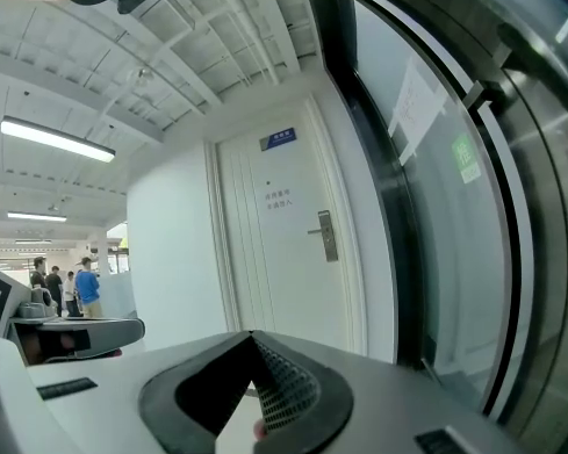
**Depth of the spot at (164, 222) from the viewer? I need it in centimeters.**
150.3

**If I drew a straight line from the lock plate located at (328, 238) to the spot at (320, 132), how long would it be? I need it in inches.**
29.0

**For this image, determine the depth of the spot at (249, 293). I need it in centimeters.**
125.5

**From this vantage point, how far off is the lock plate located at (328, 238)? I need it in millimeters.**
1146

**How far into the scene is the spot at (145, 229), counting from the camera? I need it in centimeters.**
158.0

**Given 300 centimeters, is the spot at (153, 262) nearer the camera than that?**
Yep

